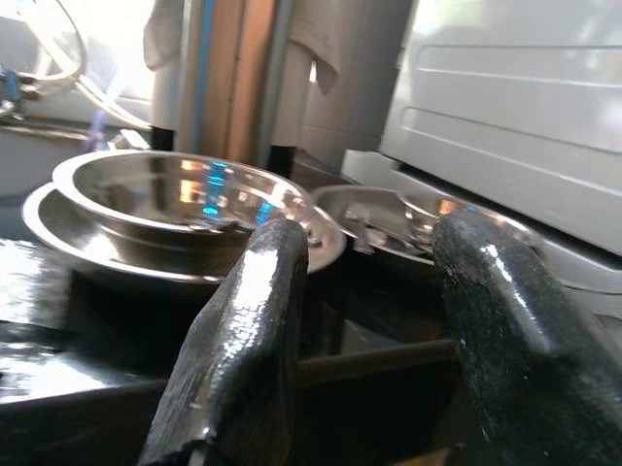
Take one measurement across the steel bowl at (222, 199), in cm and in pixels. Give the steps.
True span ~ 13.9 cm
Edges: (63, 194), (312, 203)
Span in the image = sqrt((312 - 63)**2 + (203 - 194)**2) = 249 px
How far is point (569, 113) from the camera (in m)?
0.37
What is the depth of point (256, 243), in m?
0.08
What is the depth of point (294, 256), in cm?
7.6
